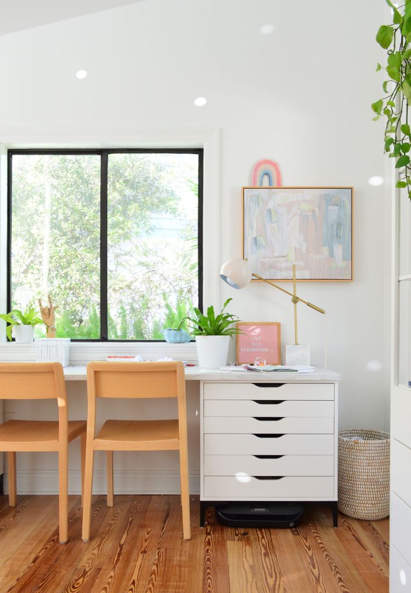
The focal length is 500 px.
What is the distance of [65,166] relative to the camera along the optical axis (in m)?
3.23

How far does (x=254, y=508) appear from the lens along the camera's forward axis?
2.49 m

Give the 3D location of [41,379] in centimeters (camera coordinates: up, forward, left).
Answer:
(-39, 235, 77)

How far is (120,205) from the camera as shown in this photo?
10.5 feet

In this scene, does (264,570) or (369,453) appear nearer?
(264,570)

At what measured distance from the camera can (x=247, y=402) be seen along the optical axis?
2.51 metres

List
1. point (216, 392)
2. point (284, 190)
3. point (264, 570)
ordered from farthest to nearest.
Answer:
point (284, 190) → point (216, 392) → point (264, 570)

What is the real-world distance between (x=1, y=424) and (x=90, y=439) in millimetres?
934

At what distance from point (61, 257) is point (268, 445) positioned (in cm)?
176

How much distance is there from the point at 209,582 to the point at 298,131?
243cm

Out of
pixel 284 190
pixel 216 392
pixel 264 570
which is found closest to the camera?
pixel 264 570

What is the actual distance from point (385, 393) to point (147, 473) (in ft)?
4.91

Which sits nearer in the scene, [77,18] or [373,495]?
[373,495]

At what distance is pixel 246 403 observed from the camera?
99.0 inches

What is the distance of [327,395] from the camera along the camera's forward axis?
2.51 meters

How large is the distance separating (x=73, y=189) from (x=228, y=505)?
213cm

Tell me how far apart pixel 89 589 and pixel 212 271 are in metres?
1.75

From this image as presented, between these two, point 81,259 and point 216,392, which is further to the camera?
point 81,259

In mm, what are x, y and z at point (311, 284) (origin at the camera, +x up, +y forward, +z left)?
(75, 2988, -640)

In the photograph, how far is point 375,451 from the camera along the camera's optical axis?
2580 millimetres

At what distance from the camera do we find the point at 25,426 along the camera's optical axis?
8.53 feet

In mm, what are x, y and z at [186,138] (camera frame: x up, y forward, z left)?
(963, 3027, 118)

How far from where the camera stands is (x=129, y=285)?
3197 millimetres
